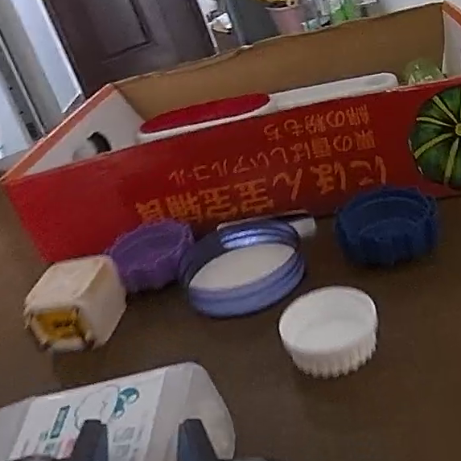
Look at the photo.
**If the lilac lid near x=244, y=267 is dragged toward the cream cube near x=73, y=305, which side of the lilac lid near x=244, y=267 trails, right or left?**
right

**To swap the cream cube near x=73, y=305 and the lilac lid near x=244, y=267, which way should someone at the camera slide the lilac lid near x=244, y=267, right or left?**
left

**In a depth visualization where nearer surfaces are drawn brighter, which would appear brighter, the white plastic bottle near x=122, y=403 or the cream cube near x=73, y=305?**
the white plastic bottle

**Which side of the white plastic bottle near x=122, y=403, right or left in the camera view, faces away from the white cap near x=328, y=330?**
left

